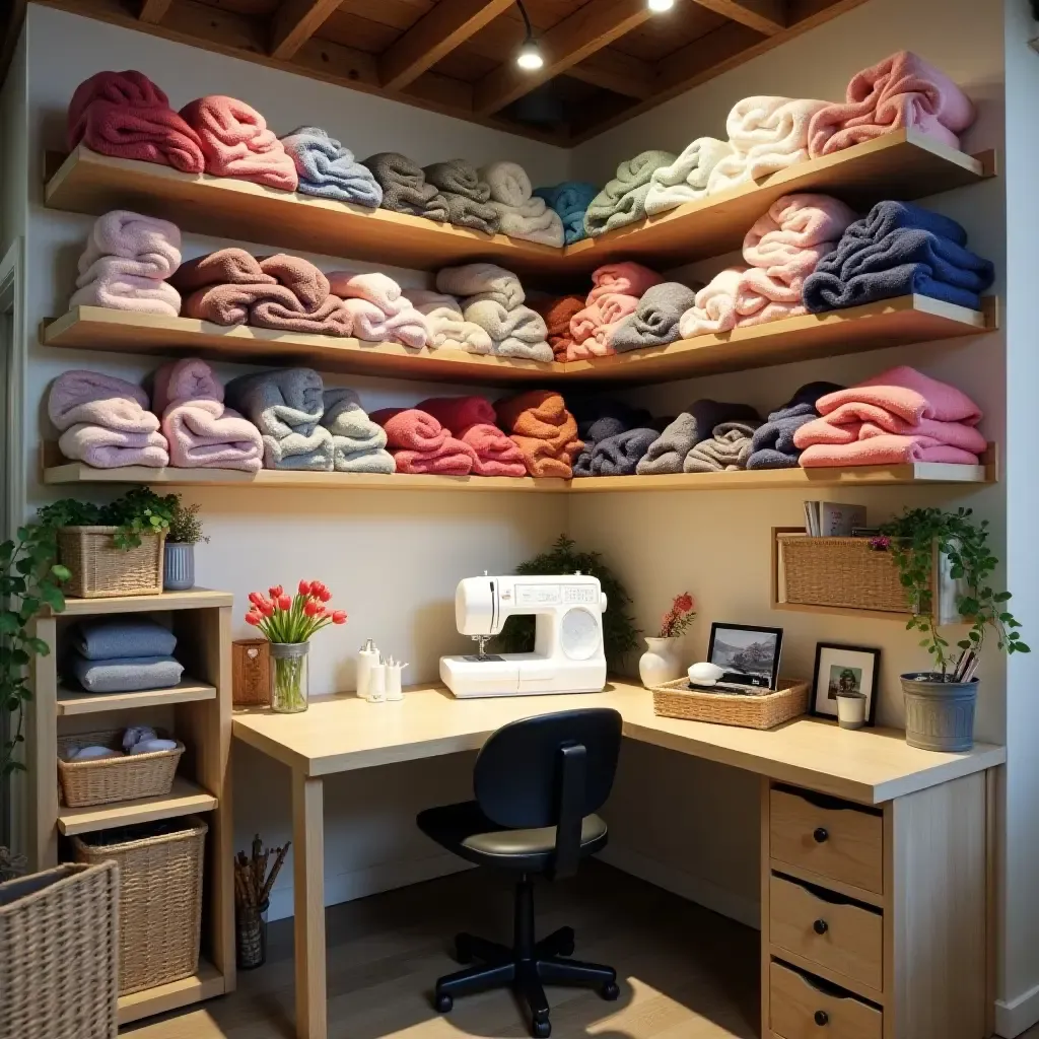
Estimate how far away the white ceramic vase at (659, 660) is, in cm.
290.2
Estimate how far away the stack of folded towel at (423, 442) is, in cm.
277.9
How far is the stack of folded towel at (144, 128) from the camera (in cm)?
227.0
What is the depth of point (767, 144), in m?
2.402
